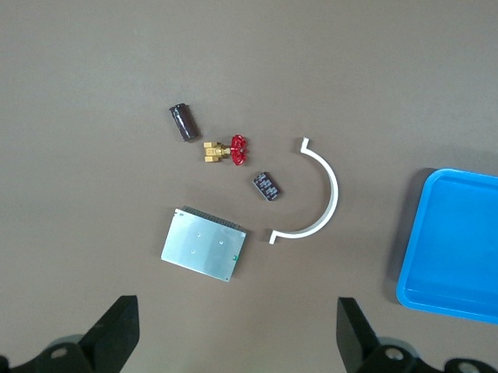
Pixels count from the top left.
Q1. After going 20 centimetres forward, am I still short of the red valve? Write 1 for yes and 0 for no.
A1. 1

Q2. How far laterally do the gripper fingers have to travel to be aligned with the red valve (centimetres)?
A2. My estimate is 4.2 centimetres left.

